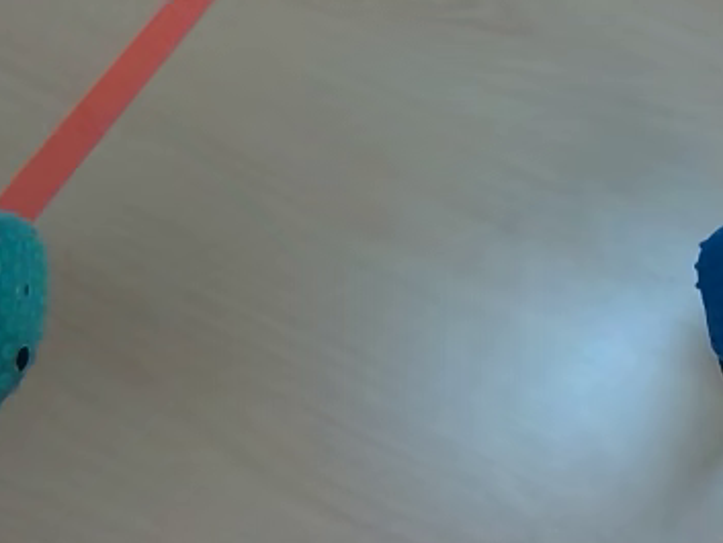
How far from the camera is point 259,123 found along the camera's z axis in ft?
1.23

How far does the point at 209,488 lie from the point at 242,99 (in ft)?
0.58

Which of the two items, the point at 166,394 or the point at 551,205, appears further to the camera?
the point at 551,205

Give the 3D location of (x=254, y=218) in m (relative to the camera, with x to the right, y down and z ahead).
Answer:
(-0.045, -0.023, 0.352)

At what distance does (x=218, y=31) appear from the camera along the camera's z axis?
0.40m

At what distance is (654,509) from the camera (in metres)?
0.30

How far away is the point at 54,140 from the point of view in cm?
36.8

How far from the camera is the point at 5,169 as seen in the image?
362 millimetres

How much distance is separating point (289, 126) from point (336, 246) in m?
0.07

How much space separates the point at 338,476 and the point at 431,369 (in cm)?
5.5

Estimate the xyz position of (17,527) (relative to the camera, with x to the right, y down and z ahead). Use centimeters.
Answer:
(-12.0, 8.9, 29.8)

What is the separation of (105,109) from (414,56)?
0.482ft

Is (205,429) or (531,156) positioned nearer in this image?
(205,429)

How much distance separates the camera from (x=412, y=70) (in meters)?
0.39

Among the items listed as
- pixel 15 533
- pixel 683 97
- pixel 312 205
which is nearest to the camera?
pixel 15 533

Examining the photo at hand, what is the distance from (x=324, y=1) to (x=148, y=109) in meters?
0.11

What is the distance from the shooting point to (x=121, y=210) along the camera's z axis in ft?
1.16

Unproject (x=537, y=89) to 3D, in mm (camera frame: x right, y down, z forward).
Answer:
(87, -90, 384)

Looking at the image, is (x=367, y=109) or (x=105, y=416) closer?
(x=105, y=416)

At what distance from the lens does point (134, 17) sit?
400 mm

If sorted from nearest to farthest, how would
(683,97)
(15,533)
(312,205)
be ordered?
(15,533) < (312,205) < (683,97)

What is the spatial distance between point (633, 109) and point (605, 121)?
0.02m

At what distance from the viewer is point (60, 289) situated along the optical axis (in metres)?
0.34
